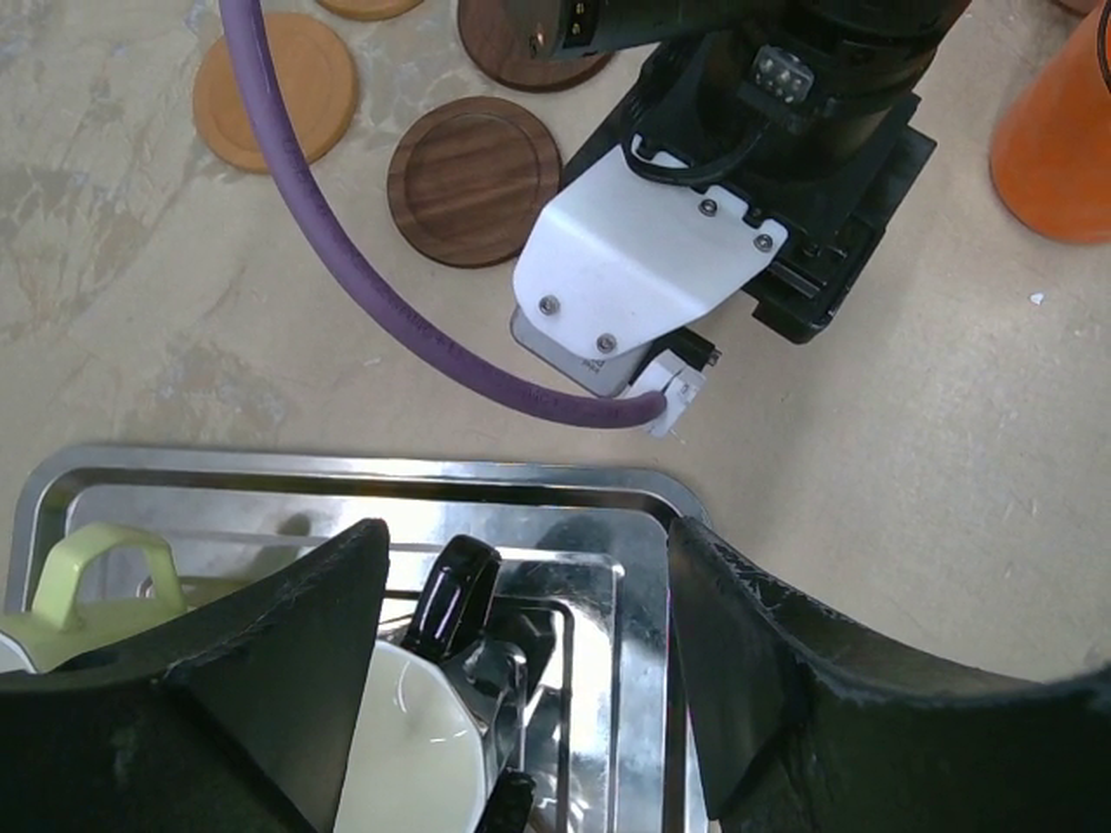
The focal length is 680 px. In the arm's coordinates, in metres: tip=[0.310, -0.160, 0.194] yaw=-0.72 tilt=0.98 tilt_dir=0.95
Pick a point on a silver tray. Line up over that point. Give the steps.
Silver tray: pixel (580, 533)
Spot straight below the gripper: (596, 527)
Offset right in the picture: about -0.007 m
Offset up in the picture: about -0.002 m
Picture right, in the arm's axes = (cos(yaw), sin(yaw)) = (cos(-0.72), sin(-0.72)) = (0.752, -0.659)
Picture up, in the arm's axes = (-sin(yaw), cos(yaw)) = (0.659, 0.752)
Move = offset right * picture right + offset up * picture up = -0.007 * (0.752, -0.659) + (-0.002) * (0.659, 0.752) = (-0.007, 0.003) m
Goal = tip + move = (0.310, -0.160) + (-0.007, 0.003) = (0.303, -0.157) m
Length of the move = sqrt((-0.007)^2 + 0.003^2) = 0.008 m
Lined up before the move (within 0.02 m)? 0.008 < 0.02, so yes
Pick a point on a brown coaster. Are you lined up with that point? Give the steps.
Brown coaster: pixel (476, 169)
Spot straight below the gripper: (596, 527)
Offset right in the picture: about -0.059 m
Offset up in the picture: about 0.178 m
Picture right, in the arm's axes = (cos(yaw), sin(yaw)) = (cos(-0.72), sin(-0.72)) = (0.752, -0.659)
Picture up, in the arm's axes = (-sin(yaw), cos(yaw)) = (0.659, 0.752)
Move = offset right * picture right + offset up * picture up = -0.059 * (0.752, -0.659) + 0.178 * (0.659, 0.752) = (0.073, 0.173) m
Goal = tip + move = (0.310, -0.160) + (0.073, 0.173) = (0.383, 0.013) m
Length of the move = sqrt(0.073^2 + 0.173^2) = 0.188 m
Lined up (within 0.02 m)? 0.188 >= 0.02, so no
